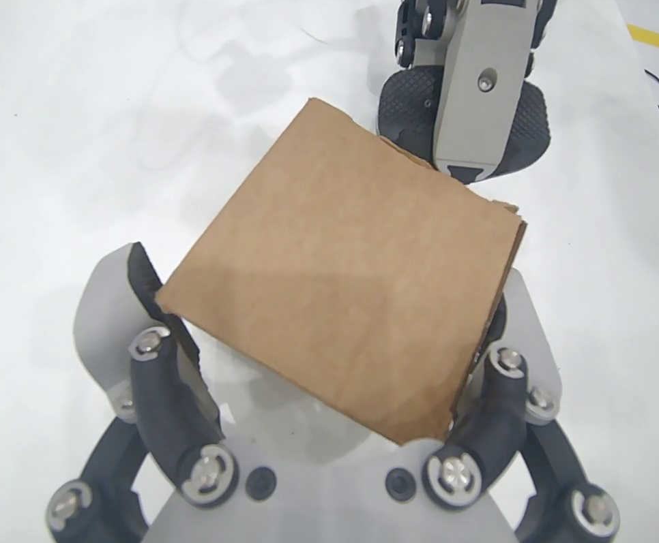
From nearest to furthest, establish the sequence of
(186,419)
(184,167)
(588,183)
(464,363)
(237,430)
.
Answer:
(186,419) < (464,363) < (237,430) < (184,167) < (588,183)

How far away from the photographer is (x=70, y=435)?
134 millimetres

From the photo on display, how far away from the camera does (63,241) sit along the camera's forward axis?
15.8 centimetres

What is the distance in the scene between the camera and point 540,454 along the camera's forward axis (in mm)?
76

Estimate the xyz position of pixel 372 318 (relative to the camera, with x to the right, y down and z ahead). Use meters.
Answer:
(0.012, 0.013, 0.092)

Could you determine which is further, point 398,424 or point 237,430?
point 237,430

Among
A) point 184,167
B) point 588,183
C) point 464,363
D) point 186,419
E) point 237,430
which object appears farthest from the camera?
point 588,183

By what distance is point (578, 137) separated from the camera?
0.740 ft

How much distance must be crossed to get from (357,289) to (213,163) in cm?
13.1

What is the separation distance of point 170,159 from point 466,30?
0.515 feet

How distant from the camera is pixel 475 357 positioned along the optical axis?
94 millimetres

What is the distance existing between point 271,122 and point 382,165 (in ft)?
0.388

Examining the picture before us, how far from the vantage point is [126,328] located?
0.272ft

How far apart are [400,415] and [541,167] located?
0.679 feet

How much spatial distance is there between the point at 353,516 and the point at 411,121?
11.4 cm

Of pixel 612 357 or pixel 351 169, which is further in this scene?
pixel 612 357

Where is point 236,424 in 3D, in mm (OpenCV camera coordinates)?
(-41, 67, 145)

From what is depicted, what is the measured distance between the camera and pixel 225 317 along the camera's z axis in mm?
88

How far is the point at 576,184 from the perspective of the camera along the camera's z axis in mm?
212

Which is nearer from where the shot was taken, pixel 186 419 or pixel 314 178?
pixel 186 419

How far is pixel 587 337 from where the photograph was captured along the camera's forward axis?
0.180 meters

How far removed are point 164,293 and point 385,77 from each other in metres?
0.204

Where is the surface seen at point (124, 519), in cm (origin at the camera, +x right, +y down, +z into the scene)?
(-4.3, 5.2, 6.8)
